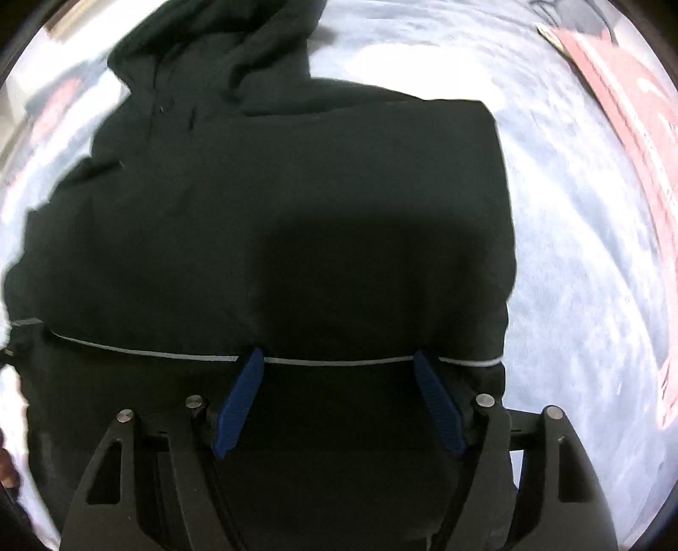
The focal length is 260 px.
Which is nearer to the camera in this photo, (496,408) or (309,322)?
(496,408)

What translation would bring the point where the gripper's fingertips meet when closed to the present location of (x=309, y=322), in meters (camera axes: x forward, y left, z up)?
(0.006, 0.016, 0.016)

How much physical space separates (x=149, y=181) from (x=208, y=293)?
0.359 feet

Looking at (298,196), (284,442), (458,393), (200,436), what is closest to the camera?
(200,436)

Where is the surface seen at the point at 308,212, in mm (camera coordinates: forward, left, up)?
(139, 16, 38)

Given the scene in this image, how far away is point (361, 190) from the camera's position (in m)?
0.139

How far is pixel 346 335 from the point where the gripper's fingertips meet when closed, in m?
0.011

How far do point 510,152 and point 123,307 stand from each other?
1.116 ft

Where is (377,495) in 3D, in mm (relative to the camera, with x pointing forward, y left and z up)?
(101, -20, -109)

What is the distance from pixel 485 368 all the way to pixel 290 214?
133 millimetres

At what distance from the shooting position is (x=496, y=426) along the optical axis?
6.1 centimetres

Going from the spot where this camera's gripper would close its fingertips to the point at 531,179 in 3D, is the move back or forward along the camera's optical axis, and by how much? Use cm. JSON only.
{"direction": "forward", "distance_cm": 4.0}

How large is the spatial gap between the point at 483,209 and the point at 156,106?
299mm

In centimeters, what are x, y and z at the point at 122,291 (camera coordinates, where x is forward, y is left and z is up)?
(14.2, 15.6, -0.6)

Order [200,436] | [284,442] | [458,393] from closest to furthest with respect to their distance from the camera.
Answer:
[200,436]
[458,393]
[284,442]

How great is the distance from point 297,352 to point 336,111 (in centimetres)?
15.6

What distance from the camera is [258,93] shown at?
163 millimetres

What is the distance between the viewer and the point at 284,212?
0.462 feet

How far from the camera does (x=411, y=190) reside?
0.446 feet

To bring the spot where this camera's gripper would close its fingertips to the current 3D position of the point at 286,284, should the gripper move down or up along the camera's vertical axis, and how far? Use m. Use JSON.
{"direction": "up", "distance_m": 0.036}

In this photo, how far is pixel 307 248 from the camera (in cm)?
13.7

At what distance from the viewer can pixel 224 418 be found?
2.80 inches

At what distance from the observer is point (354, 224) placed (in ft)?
0.448

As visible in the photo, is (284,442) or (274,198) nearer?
(284,442)

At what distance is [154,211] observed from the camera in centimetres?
14.7

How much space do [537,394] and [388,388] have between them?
11.7 centimetres

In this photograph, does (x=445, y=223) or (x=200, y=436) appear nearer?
(x=200, y=436)
